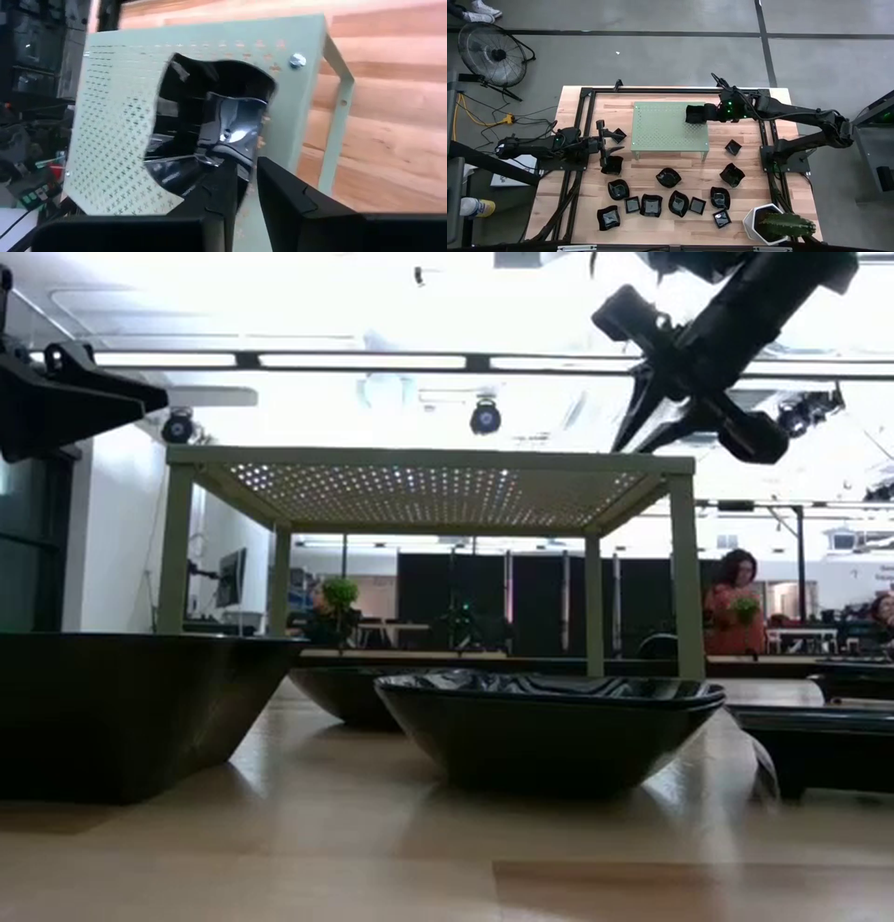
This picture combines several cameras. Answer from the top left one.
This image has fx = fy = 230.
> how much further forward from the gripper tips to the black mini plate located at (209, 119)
3.6cm.
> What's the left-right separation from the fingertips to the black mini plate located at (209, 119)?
2.2cm to the left, more or less.
